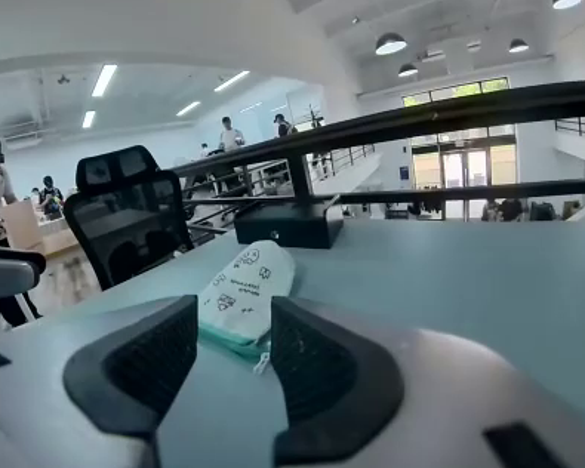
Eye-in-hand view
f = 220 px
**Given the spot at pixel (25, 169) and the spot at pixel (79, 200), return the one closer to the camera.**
the spot at pixel (79, 200)

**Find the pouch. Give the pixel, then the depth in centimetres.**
(249, 289), 34.1 centimetres

